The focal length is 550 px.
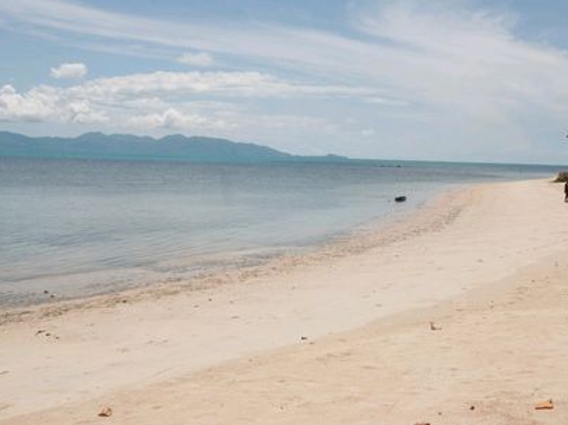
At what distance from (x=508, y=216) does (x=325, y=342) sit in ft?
83.9

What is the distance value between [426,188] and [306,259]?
202ft

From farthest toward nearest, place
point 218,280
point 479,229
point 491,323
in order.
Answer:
1. point 479,229
2. point 218,280
3. point 491,323

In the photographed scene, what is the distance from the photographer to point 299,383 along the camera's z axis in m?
6.97

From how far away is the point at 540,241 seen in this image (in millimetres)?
19940

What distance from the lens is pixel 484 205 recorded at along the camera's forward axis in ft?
140

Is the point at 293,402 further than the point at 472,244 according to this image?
No

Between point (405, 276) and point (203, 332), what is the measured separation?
6672 millimetres

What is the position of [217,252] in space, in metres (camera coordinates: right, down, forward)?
(-2.86, 1.71, 23.63)

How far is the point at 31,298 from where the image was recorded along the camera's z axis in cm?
1567

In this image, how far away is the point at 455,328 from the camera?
924 centimetres

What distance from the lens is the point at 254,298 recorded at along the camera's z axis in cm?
1353

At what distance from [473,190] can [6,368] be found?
216 feet

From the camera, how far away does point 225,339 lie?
988 centimetres

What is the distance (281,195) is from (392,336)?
5546cm

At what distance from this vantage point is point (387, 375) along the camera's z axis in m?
7.04

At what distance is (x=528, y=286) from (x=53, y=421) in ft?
33.7

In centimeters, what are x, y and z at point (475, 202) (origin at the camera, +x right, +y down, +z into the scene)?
(1617, -85, 4670)

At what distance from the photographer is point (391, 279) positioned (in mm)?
14873

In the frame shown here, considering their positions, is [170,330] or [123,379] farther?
[170,330]

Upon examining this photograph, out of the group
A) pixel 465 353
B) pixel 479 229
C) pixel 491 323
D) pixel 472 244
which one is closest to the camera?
pixel 465 353

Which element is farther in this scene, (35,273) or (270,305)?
(35,273)

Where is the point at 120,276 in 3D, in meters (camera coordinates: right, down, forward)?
(-5.49, 2.14, 18.65)
